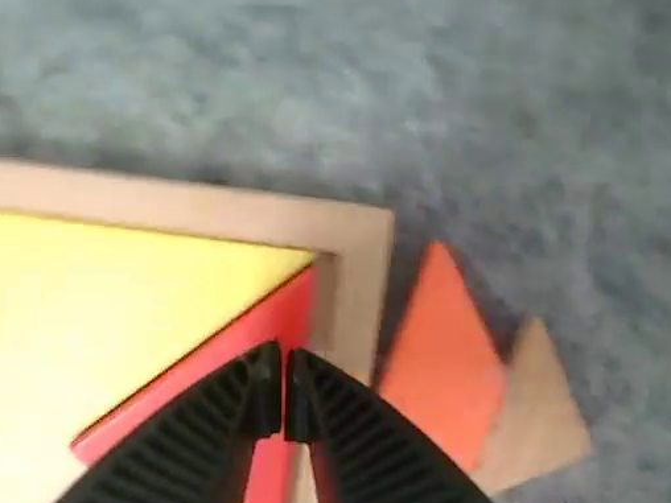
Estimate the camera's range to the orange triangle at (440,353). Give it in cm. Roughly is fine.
About 13 centimeters
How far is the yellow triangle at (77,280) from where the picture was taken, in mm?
About 128 millimeters
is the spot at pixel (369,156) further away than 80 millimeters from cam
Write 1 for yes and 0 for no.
1
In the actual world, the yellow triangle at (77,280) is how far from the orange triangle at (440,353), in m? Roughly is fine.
About 0.08 meters
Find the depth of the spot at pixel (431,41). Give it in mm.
About 123 millimeters
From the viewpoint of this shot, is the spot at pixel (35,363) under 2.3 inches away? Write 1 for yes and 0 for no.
0
